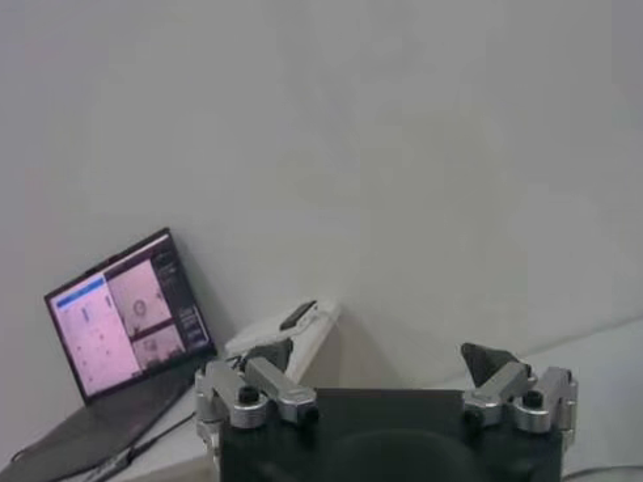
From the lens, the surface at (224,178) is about 79.0cm away.
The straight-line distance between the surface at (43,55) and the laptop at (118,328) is 54.4cm.
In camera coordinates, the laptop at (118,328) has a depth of 91.2cm.
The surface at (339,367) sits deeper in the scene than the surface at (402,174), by 11.1cm.
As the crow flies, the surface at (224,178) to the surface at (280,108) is 16.4cm.
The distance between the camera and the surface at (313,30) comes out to 68.2cm.
